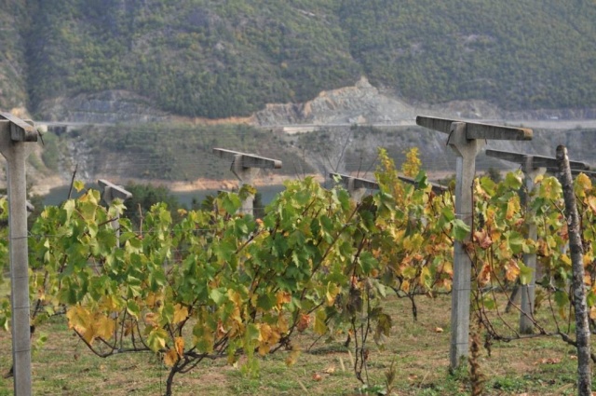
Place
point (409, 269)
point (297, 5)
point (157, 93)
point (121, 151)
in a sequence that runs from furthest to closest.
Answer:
point (297, 5)
point (157, 93)
point (121, 151)
point (409, 269)

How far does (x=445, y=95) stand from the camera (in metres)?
66.4

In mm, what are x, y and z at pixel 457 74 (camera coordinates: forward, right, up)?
(69375, 11711, 9082)

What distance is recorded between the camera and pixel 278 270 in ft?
18.7

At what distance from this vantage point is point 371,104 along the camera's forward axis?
66625mm

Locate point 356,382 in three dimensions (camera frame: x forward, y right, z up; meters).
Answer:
(6.50, 0.40, -1.27)

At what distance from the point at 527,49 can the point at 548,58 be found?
8.80ft

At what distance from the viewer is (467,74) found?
69188 millimetres

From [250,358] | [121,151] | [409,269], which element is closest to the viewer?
[250,358]

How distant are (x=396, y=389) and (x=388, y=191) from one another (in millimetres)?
1393

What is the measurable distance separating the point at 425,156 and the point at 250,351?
41.4 m

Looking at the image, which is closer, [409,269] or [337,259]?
[337,259]

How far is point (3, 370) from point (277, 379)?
7.71ft

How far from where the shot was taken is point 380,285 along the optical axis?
18.6 ft

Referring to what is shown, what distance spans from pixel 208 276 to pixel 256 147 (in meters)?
37.6

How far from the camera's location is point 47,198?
3177cm

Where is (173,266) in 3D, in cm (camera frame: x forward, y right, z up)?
(630, -83, -46)

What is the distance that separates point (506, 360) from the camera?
7184 mm

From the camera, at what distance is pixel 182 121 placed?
6075cm

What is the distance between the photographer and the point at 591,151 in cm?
4575

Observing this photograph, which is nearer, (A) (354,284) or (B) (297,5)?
(A) (354,284)

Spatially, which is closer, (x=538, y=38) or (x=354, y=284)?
(x=354, y=284)

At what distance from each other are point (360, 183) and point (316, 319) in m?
4.86
